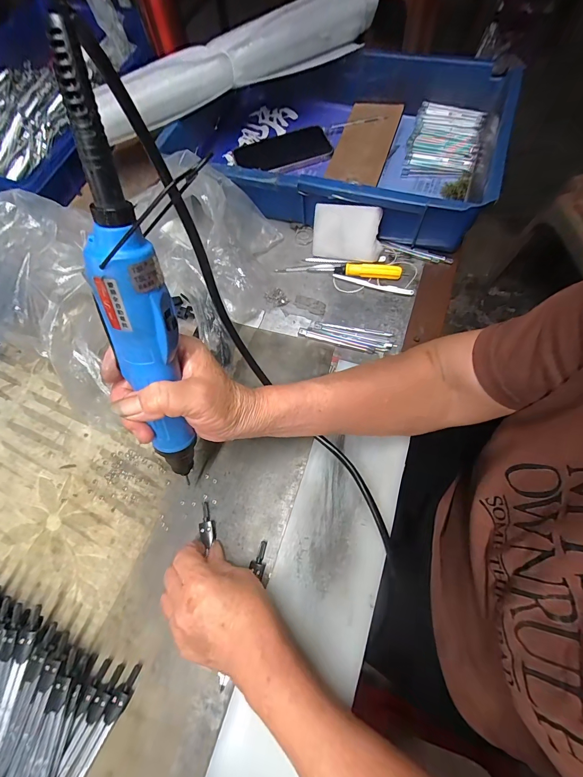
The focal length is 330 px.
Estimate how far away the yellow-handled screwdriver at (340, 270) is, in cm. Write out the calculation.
Edges: (278, 270), (399, 279)
Real size parallel to the image plane ≈ 15.9 cm
Size in the image = √((399 − 278)² + (279 − 270)²) = 121 px
Distance from the camera = focal length × real size ÷ size in the image = 330 × 15.9 ÷ 121 = 43.4 cm
